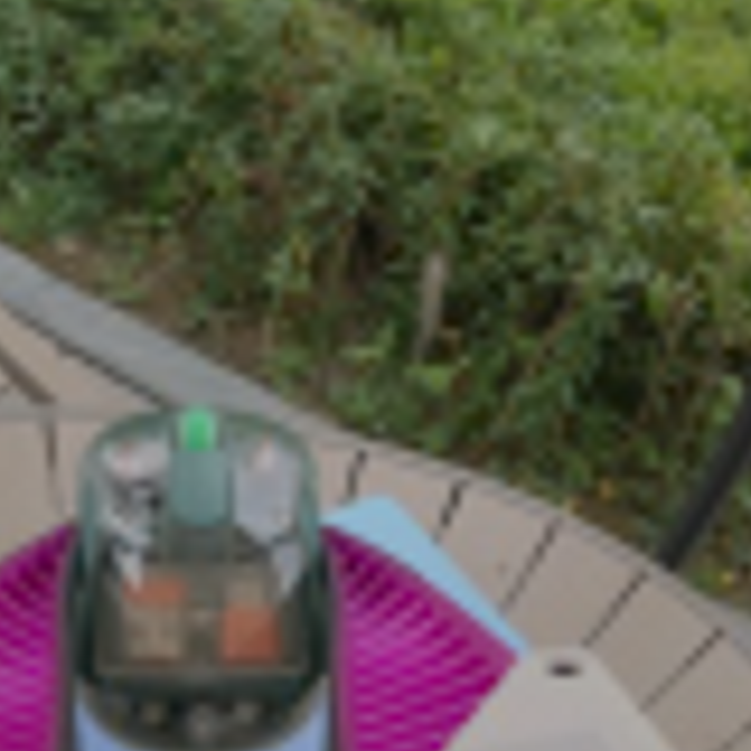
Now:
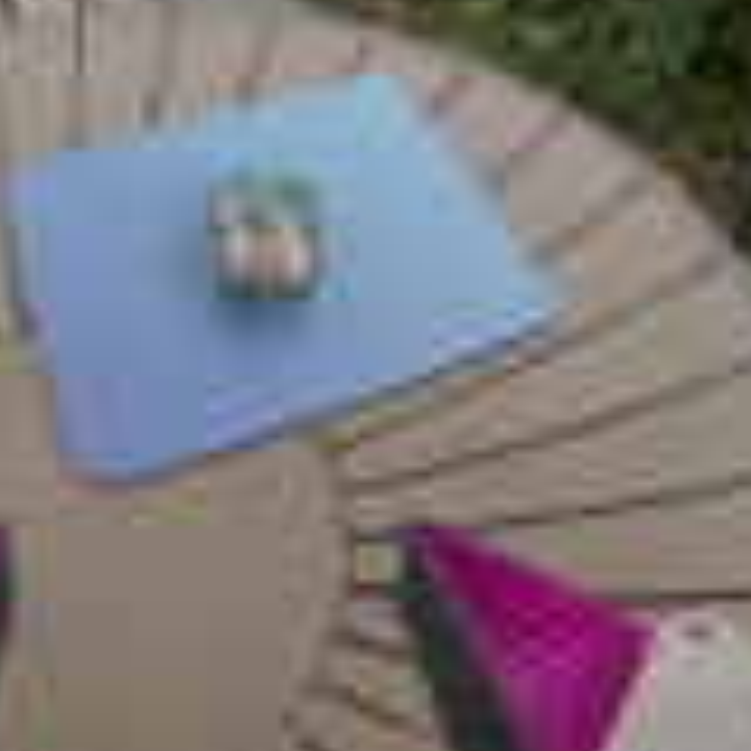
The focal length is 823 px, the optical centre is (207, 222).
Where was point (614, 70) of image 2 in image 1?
[505, 407]
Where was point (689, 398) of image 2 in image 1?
out of view
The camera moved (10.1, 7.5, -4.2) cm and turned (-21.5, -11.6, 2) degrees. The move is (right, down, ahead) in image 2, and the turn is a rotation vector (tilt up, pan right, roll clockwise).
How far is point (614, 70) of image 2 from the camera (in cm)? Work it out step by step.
In image 1: (505, 407)
Lens distortion: too large to triangulate
Depth ≈ 144.6 cm
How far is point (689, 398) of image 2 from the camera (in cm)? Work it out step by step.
In image 1: out of view, so can't triangulate
Depth ≈ 36.8 cm
